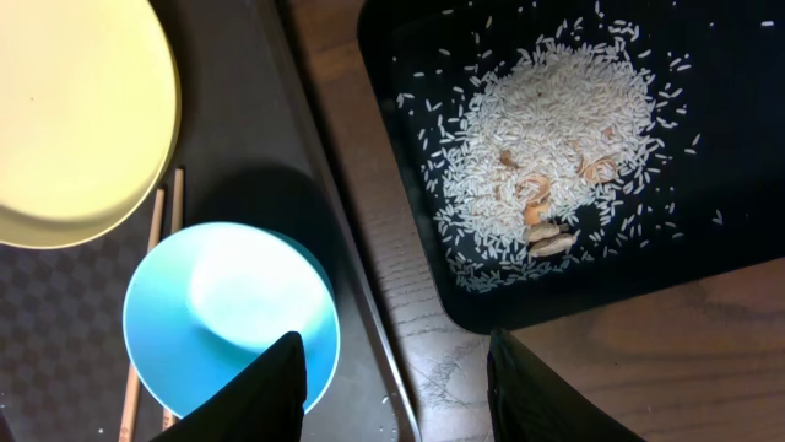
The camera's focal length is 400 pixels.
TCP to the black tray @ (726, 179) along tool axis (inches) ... 6
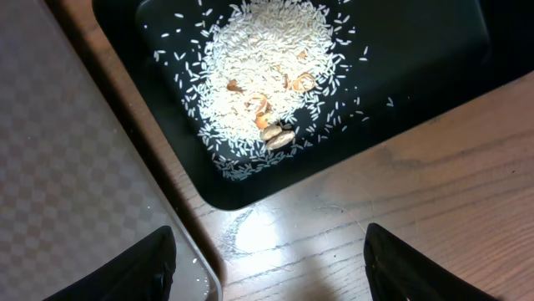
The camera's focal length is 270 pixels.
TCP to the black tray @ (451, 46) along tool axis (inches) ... 6
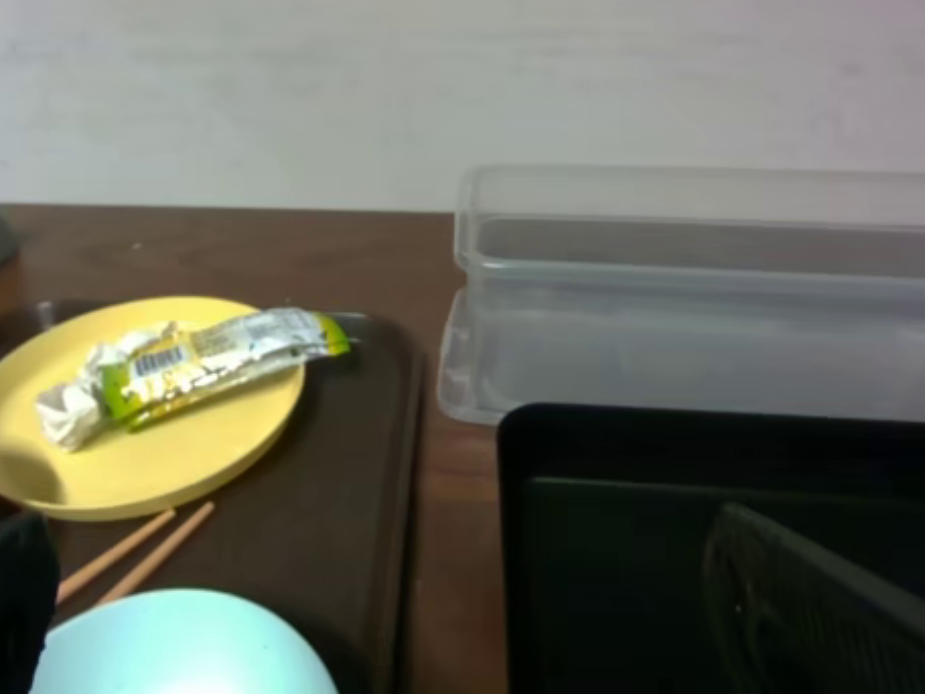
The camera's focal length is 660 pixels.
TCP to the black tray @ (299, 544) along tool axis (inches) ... 6
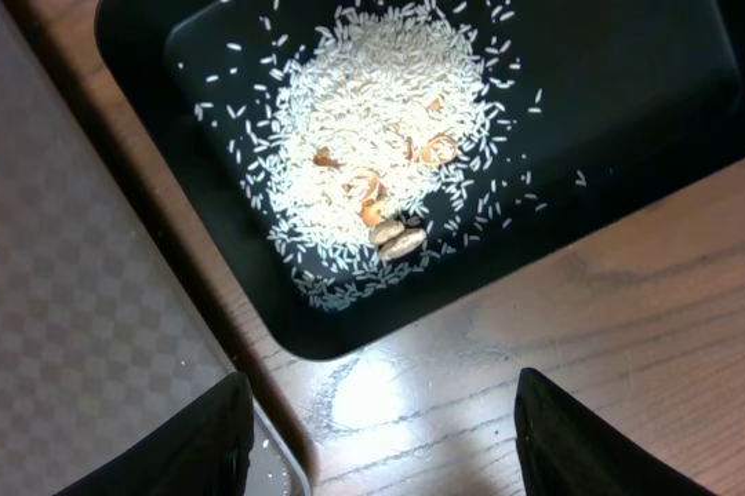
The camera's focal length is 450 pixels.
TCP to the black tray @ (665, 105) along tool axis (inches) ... 6
